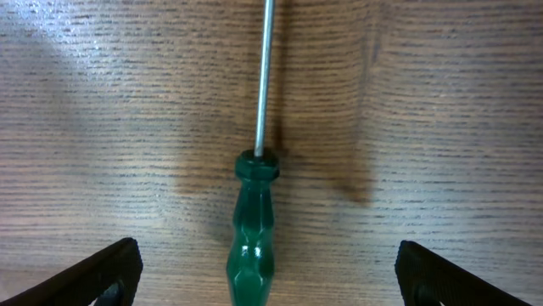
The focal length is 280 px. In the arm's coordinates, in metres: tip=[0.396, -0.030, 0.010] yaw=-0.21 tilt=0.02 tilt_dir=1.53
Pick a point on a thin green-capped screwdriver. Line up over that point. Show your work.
Thin green-capped screwdriver: pixel (249, 266)
Where the gripper would land: (268, 240)
Gap right in the picture ≈ -0.008 m
Gap up in the picture ≈ -0.012 m
Picture right, in the arm's axes = (cos(yaw), sin(yaw)) = (cos(-0.21), sin(-0.21)) = (0.978, -0.208)
Picture up, in the arm's axes = (-sin(yaw), cos(yaw)) = (0.208, 0.978)
Move = gap right × picture right + gap up × picture up = -0.008 × (0.978, -0.208) + (-0.012) × (0.208, 0.978) = (-0.010, -0.010) m
Goal = tip + move = (0.396, -0.030) + (-0.010, -0.010) = (0.386, -0.040) m
Length of the move = √((-0.010)² + (-0.010)²) = 0.014 m
Lined up before the move (within 0.02 m)? 0.014 < 0.02, so yes
